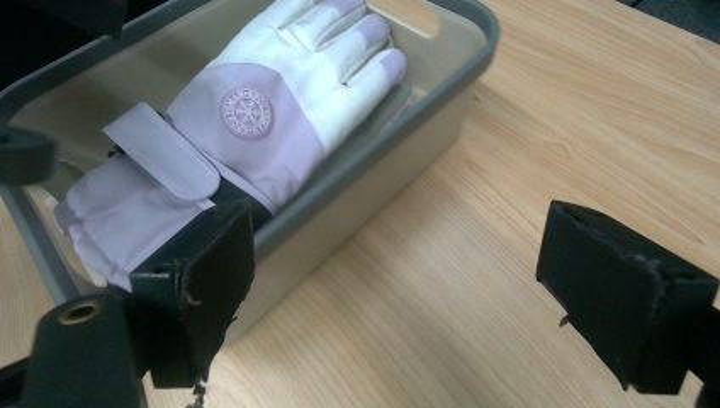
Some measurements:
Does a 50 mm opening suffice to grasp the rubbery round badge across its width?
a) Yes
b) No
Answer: a
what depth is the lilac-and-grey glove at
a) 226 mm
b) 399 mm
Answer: a
